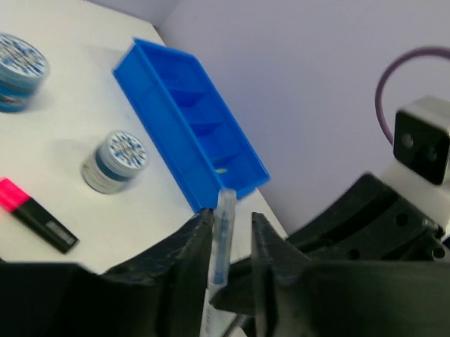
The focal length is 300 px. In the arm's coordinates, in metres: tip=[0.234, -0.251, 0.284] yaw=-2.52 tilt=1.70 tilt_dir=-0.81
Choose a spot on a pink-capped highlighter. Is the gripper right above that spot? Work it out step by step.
Pink-capped highlighter: pixel (16, 201)
Spot straight below the gripper: (224, 221)
Offset right in the image: about -0.083 m
Offset up in the image: about 0.125 m
Image right, in the arm's axes = (cos(yaw), sin(yaw)) = (cos(-2.52), sin(-2.52)) = (-0.813, -0.582)
Image up, in the arm's axes = (-sin(yaw), cos(yaw)) = (0.582, -0.813)
Move = offset right * image right + offset up * image up = -0.083 * (-0.813, -0.582) + 0.125 * (0.582, -0.813) = (0.140, -0.053) m
Target = tip + move = (0.234, -0.251) + (0.140, -0.053) = (0.374, -0.304) m
Length of the move = sqrt(0.140^2 + (-0.053)^2) = 0.150 m
Lined up (within 0.02 m)? 0.150 >= 0.02, so no
